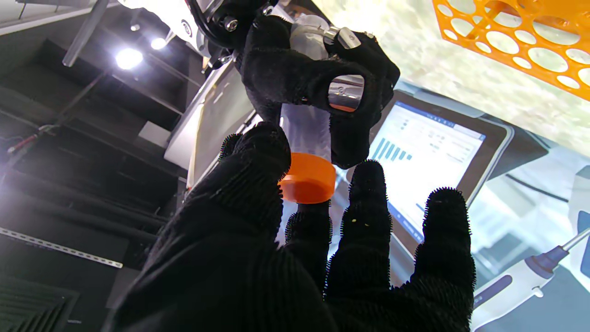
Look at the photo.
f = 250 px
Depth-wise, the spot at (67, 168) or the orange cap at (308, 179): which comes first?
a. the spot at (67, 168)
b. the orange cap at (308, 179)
b. the orange cap at (308, 179)
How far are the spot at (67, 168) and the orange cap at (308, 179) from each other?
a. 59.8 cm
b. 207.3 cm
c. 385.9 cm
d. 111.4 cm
c. 385.9 cm
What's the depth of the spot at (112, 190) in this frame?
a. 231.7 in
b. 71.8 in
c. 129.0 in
c. 129.0 in
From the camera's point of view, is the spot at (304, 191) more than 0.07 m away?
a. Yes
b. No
a. Yes
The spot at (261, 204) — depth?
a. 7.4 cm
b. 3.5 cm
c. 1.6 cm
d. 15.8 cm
a. 7.4 cm
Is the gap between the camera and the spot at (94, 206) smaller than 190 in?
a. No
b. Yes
b. Yes
